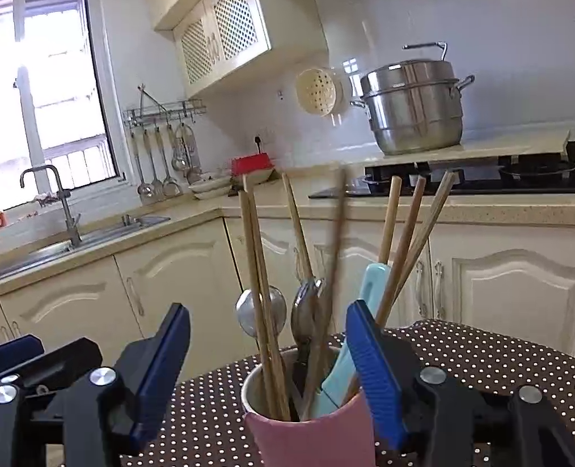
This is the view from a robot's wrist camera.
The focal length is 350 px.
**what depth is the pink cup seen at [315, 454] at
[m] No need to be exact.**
0.2 m

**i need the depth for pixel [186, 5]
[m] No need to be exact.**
1.4 m

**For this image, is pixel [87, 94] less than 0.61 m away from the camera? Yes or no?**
no

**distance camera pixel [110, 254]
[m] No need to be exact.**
1.0 m

